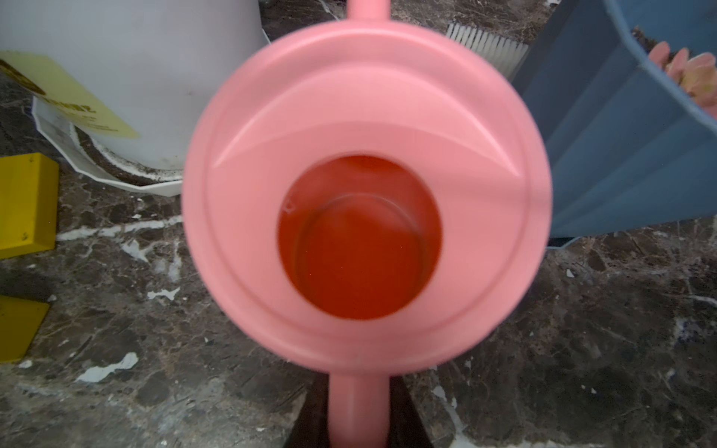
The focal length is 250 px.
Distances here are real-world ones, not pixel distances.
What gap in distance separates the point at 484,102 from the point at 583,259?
22.4 centimetres

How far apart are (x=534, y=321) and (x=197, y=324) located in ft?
0.773

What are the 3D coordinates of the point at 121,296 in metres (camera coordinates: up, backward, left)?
(-0.039, -0.157, 0.146)

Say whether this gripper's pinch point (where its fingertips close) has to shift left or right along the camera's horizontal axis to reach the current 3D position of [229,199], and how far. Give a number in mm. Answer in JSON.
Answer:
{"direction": "left", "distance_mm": 30}

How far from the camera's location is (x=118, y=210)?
0.171 m

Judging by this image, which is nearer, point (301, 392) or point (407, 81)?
point (407, 81)

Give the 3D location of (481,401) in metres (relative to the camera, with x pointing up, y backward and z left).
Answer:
(-0.106, -0.167, -0.084)

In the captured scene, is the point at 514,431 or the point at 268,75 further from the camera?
the point at 514,431

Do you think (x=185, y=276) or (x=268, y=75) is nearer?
(x=268, y=75)

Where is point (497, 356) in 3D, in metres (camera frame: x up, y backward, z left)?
(-0.083, -0.177, -0.101)

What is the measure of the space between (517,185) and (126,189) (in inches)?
8.51

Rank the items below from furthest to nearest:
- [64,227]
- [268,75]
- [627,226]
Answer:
1. [64,227]
2. [627,226]
3. [268,75]

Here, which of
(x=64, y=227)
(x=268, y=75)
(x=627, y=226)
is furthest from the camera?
(x=64, y=227)

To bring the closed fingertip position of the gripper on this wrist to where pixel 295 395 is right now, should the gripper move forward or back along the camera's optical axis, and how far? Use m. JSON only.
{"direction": "forward", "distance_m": 0.058}

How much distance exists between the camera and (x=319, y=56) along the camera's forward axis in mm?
61

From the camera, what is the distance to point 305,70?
0.203 ft

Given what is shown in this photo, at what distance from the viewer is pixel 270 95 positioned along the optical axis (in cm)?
6.2

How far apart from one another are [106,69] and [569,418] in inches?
12.44

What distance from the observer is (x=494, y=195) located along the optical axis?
62 mm

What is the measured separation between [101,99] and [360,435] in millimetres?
164

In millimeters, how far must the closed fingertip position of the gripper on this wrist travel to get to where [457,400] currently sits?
111

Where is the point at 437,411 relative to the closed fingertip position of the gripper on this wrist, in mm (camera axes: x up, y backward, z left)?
(-58, -67, -53)

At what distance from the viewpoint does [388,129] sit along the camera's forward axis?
0.064 meters

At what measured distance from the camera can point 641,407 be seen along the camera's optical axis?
0.591 feet

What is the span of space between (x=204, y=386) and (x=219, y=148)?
14.9 centimetres

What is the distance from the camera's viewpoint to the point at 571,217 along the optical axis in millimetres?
143

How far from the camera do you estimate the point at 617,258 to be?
215 mm
